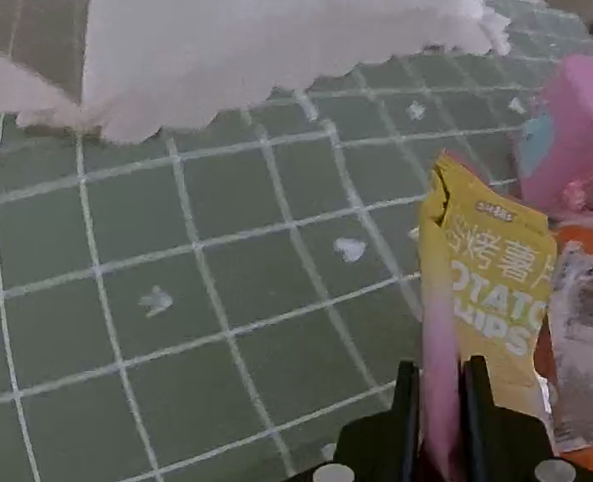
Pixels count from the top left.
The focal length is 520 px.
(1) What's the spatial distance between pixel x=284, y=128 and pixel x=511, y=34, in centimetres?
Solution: about 31.3 cm
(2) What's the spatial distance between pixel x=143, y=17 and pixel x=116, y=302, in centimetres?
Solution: about 15.8 cm
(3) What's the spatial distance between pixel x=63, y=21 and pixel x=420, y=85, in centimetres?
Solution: about 25.3 cm
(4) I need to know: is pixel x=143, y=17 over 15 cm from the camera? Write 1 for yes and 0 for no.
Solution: 1
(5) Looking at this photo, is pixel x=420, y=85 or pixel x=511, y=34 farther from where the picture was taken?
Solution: pixel x=511, y=34
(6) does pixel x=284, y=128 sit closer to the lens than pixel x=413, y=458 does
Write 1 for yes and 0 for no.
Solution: 0
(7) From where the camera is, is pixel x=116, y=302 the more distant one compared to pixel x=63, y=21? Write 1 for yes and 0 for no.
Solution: 0
